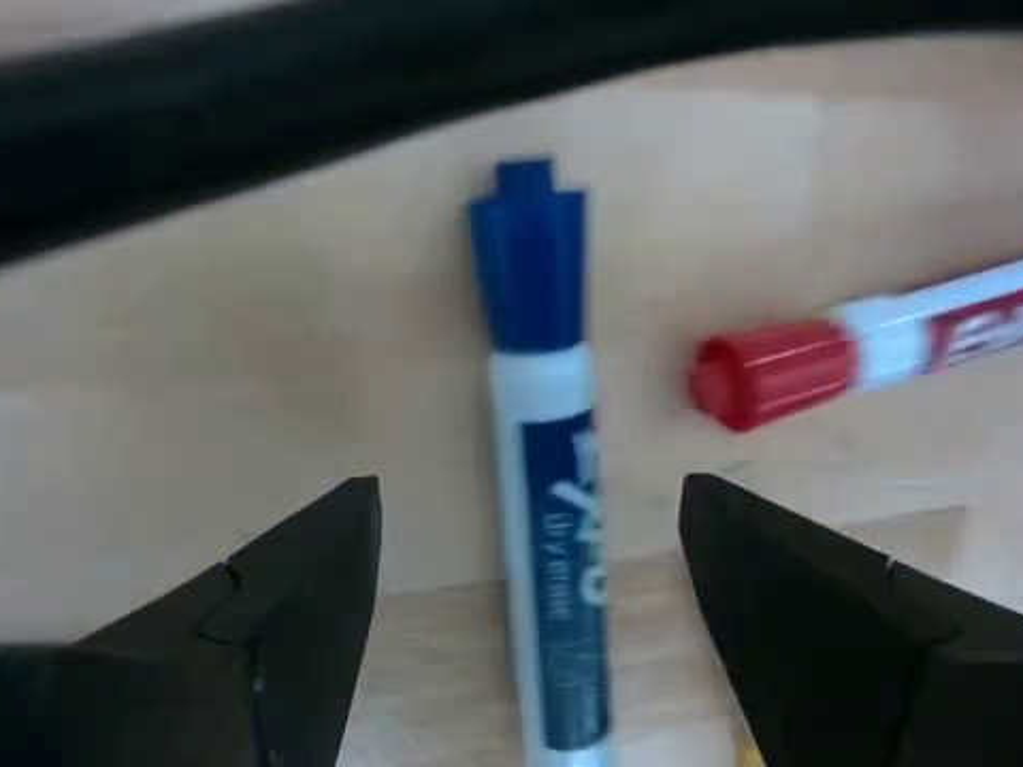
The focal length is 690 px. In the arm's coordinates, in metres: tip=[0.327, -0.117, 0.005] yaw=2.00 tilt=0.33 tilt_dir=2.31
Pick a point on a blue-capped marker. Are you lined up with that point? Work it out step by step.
Blue-capped marker: at (540, 531)
Spot straight below the gripper: (538, 509)
Error right in the picture ≈ 0.000 m
Error up in the picture ≈ -0.004 m
Picture right, in the arm's axes = (cos(yaw), sin(yaw)) = (cos(2.00), sin(2.00)) = (-0.416, 0.909)
Picture up, in the arm's axes = (-sin(yaw), cos(yaw)) = (-0.909, -0.416)
Move = error right * picture right + error up * picture up = 0.000 * (-0.416, 0.909) + (-0.004) * (-0.909, -0.416) = (0.004, 0.002) m
Goal = tip + move = (0.327, -0.117) + (0.004, 0.002) = (0.331, -0.115) m
Length of the move = sqrt(0.004^2 + 0.002^2) = 0.004 m
Lined up (within 0.02 m)? 0.004 < 0.02, so yes
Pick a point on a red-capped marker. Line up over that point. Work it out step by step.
Red-capped marker: at (917, 339)
Spot straight below the gripper: (538, 509)
Error right in the picture ≈ 0.070 m
Error up in the picture ≈ 0.024 m
Picture right, in the arm's axes = (cos(yaw), sin(yaw)) = (cos(2.00), sin(2.00)) = (-0.416, 0.909)
Picture up, in the arm's axes = (-sin(yaw), cos(yaw)) = (-0.909, -0.416)
Move = error right * picture right + error up * picture up = 0.070 * (-0.416, 0.909) + 0.024 * (-0.909, -0.416) = (-0.051, 0.054) m
Goal = tip + move = (0.327, -0.117) + (-0.051, 0.054) = (0.276, -0.063) m
Length of the move = sqrt((-0.051)^2 + 0.054^2) = 0.074 m
Lined up before moving (within 0.02 m)? 0.074 >= 0.02, so no
